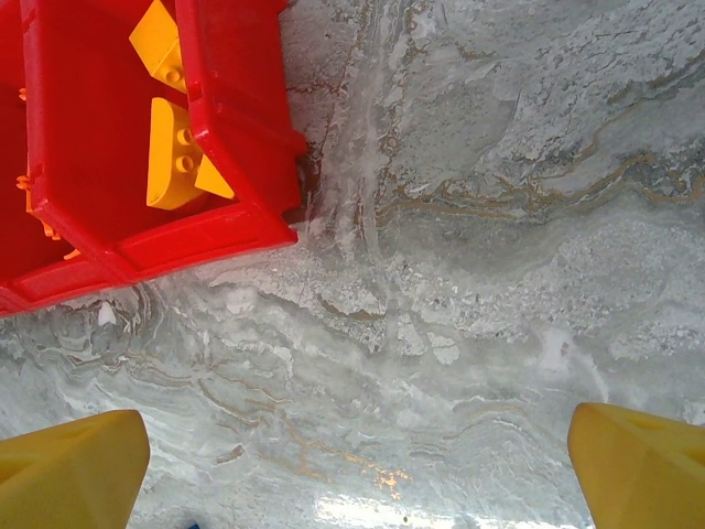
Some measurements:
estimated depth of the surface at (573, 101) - 17.6 centimeters
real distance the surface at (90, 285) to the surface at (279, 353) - 13.2 centimeters
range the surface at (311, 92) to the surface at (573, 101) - 13.4 centimeters
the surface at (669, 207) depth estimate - 15.9 centimeters
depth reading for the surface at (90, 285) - 26.9 centimeters
